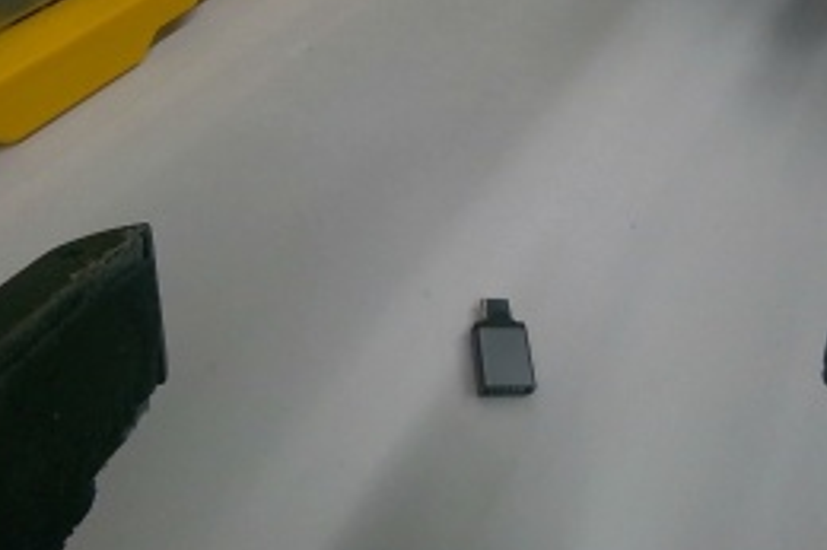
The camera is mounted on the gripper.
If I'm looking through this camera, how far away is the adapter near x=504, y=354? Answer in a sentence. The adapter near x=504, y=354 lies at roughly 180 millimetres from the camera.
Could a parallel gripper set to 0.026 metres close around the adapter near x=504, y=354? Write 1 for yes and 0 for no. 1
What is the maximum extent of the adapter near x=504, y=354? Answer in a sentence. The maximum extent of the adapter near x=504, y=354 is roughly 26 millimetres.
